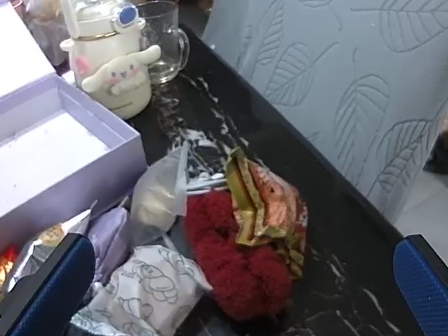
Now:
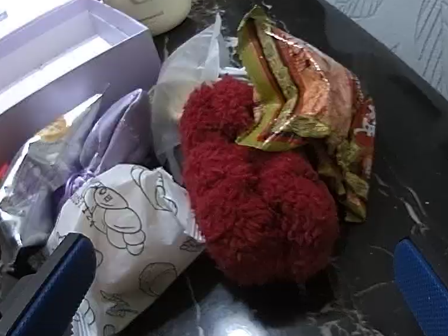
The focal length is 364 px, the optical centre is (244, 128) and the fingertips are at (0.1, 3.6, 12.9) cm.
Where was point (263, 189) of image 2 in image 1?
[251, 268]
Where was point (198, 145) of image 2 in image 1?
[202, 239]
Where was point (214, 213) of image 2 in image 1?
[227, 283]
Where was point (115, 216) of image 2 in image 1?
[156, 281]
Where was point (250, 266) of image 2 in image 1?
[246, 310]
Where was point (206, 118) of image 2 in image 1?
[204, 221]
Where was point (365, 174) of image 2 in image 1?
[301, 250]
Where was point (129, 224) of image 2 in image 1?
[166, 285]
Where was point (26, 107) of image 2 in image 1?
[28, 208]
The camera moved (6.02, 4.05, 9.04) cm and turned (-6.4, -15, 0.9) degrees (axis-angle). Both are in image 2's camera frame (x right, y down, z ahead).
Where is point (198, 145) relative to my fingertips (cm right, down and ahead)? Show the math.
Match in image 1: (202, 239)
Lens distortion: small
Corrected for the turn = (202, 239) rotated by (6.4, 15, -0.9) degrees = (299, 196)
Parallax in x = 299 - 198 = 101 px
Pixels from centre = 299 - 244 = 55 px
Depth = (focal length * move right - pixels from centre * move ahead) / parallax = (364 * 6.02 - 55 * 9.04) / 101 = (2191.28 - 497.2) / 101 = 1694.08 / 101 = 16.8 cm
Right of the camera = (x - centre x) * depth / focal length = (198 - 244) * 16.8 / 364 = -2.1 cm
Down from the camera = (y - centre y) * depth / focal length = (145 - 128) * 16.8 / 364 = 0.8 cm
Offset = (right, down, depth) - fingertips = (-2.1, 0.8, 16.8) - (0.1, 3.6, 12.9) = (-2.2, -2.8, 3.9) cm
Between the fingers? no
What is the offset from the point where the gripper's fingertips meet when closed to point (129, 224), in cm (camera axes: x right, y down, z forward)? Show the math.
Match in image 1: (166, 285)
Lens distortion: large, but it mostly cancels out here
Corrected for the turn = (166, 285) rotated by (6.4, 15, -0.9) degrees = (266, 237)
Parallax in x = 266 - 129 = 137 px
Pixels from centre = 266 - 244 = 22 px
Depth = (focal length * move right - pixels from centre * move ahead) / parallax = (364 * 6.02 - 22 * 9.04) / 137 = (2191.28 - 198.88) / 137 = 1992.4 / 137 = 14.5 cm
Right of the camera ≈ -4.9 cm
Down from the camera ≈ 4.0 cm
Offset = (right, down, depth) - fingertips = (-4.9, 4.0, 14.5) - (0.1, 3.6, 12.9) = (-5.0, 0.4, 1.6) cm
Between the fingers? maybe
